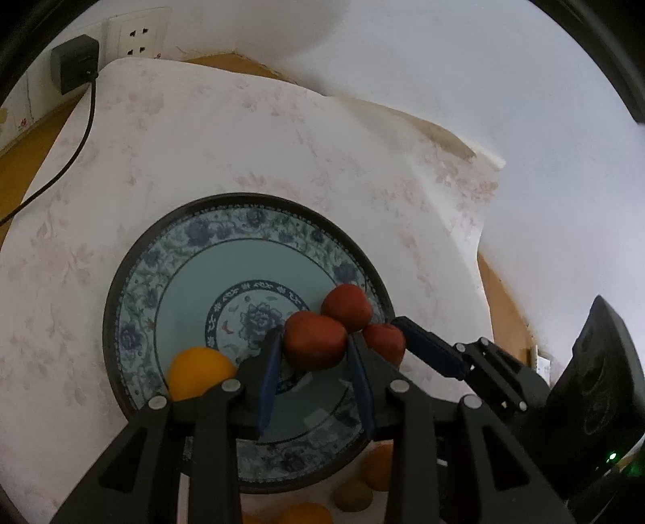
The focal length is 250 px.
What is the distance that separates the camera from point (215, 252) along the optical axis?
0.140 meters

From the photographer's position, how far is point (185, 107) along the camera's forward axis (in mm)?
161

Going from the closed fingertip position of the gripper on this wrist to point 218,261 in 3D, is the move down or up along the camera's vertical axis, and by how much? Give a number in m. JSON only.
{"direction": "up", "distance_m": 0.043}

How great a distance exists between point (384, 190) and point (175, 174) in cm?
21.5

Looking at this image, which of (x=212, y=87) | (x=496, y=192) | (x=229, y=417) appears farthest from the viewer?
(x=496, y=192)

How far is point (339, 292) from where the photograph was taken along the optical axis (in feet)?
0.475

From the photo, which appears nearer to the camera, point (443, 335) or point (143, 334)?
point (143, 334)

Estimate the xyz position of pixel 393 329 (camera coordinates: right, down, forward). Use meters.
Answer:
(0.047, 0.032, 0.137)

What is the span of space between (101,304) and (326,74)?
0.370 m

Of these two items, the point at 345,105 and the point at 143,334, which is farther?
the point at 345,105

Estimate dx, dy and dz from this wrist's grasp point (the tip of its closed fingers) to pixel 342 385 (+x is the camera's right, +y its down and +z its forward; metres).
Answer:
(0.018, 0.034, 0.014)

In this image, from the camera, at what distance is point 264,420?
0.232 feet

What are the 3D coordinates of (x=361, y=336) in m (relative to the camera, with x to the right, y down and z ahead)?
(0.023, 0.029, 0.115)

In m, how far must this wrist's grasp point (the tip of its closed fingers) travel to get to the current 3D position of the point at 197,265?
0.078

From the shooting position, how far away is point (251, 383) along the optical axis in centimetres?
8.0

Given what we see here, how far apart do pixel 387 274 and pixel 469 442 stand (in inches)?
6.69

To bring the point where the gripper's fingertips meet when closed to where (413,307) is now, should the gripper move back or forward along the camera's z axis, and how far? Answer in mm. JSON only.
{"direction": "forward", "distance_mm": 78}

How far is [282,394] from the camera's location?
0.417ft

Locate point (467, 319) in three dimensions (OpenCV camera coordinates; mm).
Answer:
(181, 51, 249)

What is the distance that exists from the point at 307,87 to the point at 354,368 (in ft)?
1.230

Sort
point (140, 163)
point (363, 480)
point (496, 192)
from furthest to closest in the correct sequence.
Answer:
1. point (496, 192)
2. point (140, 163)
3. point (363, 480)

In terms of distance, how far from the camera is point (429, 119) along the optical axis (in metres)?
0.247

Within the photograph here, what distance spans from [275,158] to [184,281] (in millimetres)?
138

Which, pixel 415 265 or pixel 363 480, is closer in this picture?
pixel 363 480

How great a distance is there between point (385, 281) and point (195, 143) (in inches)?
7.82

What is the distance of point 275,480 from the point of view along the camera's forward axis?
0.305 ft

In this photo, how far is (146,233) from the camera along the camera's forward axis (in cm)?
10.9
